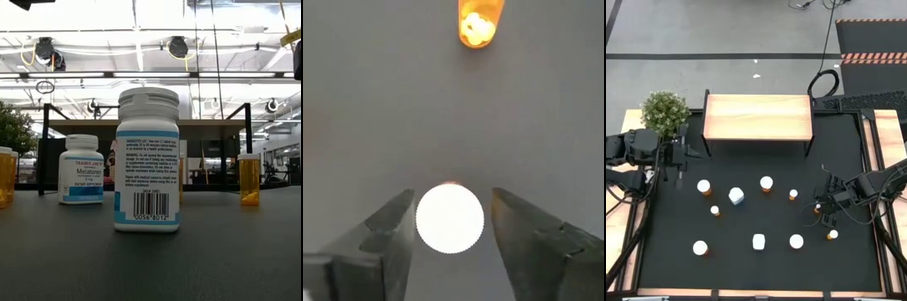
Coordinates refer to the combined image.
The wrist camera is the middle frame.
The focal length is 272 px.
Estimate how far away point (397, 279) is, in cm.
7.3
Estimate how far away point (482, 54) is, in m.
0.170
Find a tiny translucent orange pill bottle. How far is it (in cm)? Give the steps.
Position in the image: (449, 218)
Opposite edges: (425, 193), (474, 243)
Size in the image = sqrt((474 - 425)^2 + (243 - 193)^2) = 70 px
Physical size: about 2.9 cm
Depth = focal length * physical size / size in the image = 272 * 2.9 / 70 = 11.3 cm
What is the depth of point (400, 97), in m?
0.175
